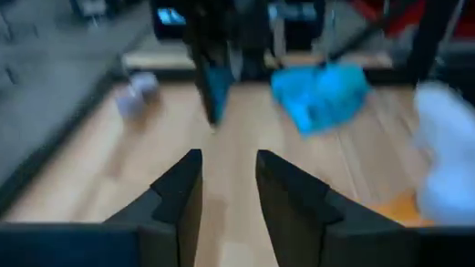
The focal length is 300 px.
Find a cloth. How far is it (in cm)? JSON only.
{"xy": [321, 95], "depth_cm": 60.2}
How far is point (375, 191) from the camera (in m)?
0.44
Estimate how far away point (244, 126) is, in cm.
60.3
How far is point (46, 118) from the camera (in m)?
2.17
